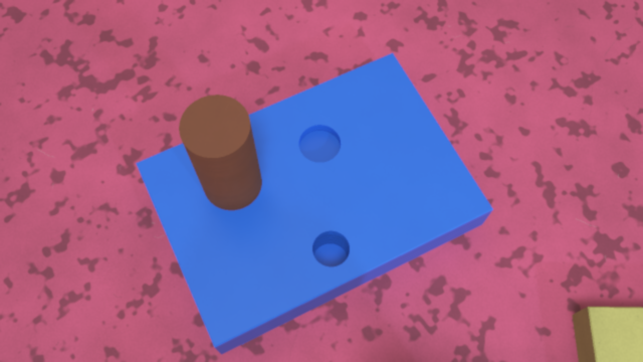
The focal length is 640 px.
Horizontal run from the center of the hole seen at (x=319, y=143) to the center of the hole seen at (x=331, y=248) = 50 millimetres
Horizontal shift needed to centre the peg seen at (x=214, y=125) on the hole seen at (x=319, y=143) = 44 millimetres
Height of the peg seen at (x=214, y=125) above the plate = 55 millimetres
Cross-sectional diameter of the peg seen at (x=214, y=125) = 26 millimetres
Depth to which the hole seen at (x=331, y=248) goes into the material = 19 millimetres
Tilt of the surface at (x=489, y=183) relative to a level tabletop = 0°
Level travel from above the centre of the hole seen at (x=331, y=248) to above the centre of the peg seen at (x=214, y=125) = 53 millimetres
